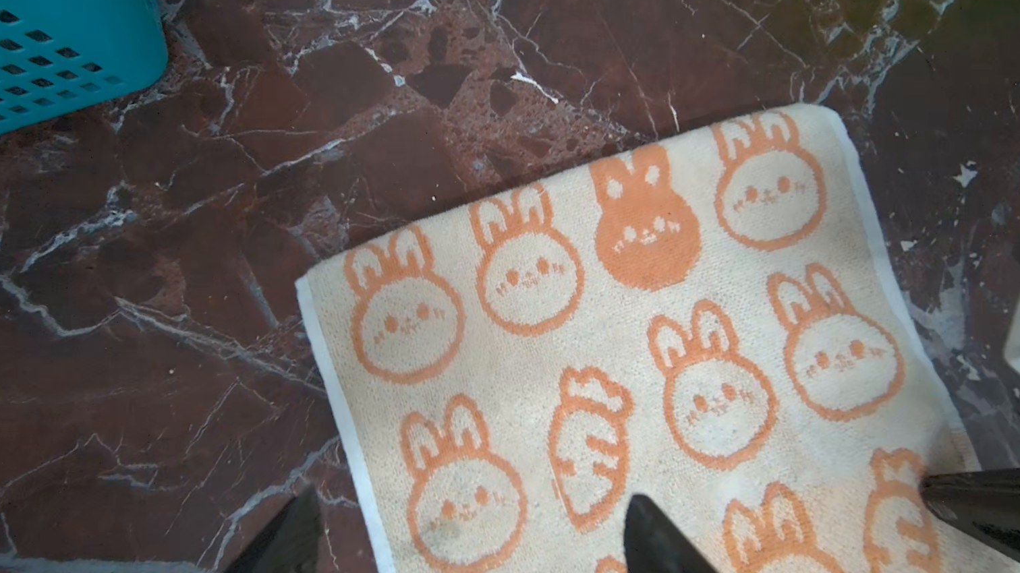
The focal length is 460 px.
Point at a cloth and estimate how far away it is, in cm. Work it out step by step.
Position in the image: (644, 325)
Edges: (372, 543), (939, 382)
Apparent span = √((939 - 372)² + (543 - 382)²) = 589 px
Real span ≈ 26.5 cm
Distance from the camera = focal length · real span / apparent span = 460 · 26.5 / 589 = 20.7 cm
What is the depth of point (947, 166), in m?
0.231
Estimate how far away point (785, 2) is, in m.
0.247
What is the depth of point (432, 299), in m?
0.212
